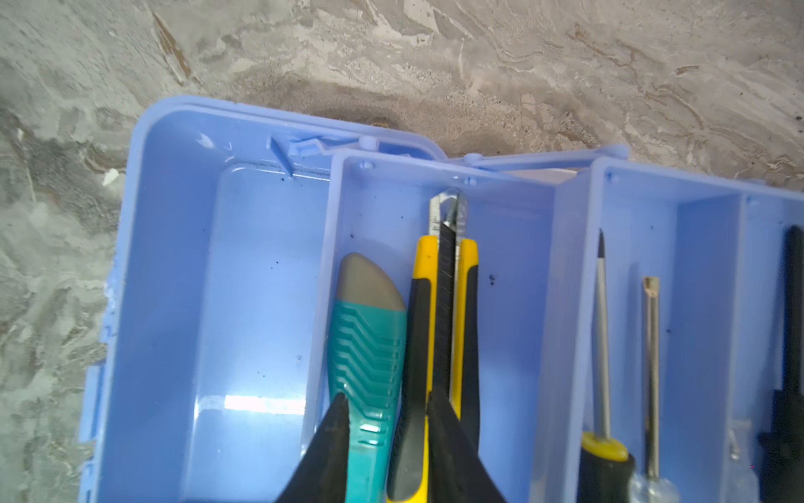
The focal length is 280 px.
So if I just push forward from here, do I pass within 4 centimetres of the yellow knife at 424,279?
Yes.
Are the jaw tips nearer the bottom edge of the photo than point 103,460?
No.
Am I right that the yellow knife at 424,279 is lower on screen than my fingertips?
No.
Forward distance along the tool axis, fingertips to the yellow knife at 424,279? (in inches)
1.8 inches.
